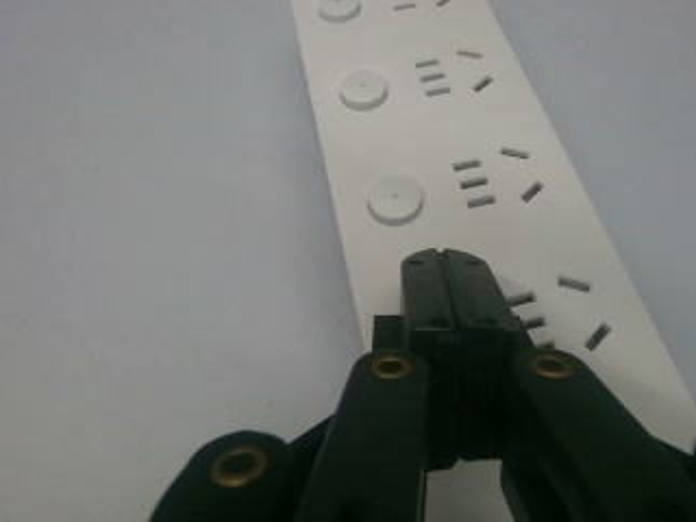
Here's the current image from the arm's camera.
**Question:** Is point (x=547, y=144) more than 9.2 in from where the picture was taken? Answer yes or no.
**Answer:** No

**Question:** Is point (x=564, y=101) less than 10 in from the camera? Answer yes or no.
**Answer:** Yes

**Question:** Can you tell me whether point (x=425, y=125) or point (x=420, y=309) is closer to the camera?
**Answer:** It's point (x=420, y=309).

